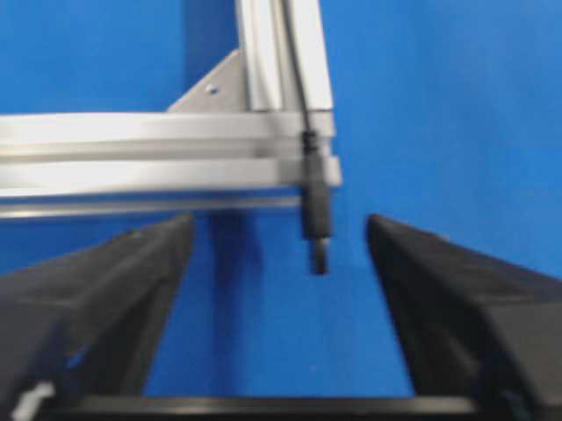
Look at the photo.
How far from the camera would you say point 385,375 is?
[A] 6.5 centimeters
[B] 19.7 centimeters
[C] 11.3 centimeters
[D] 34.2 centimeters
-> B
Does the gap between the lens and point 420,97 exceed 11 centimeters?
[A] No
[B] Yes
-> B
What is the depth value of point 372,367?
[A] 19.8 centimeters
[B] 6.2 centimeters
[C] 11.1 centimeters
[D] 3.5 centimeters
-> A
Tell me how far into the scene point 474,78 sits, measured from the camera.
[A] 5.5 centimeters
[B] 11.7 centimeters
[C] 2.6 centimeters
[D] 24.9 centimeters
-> D
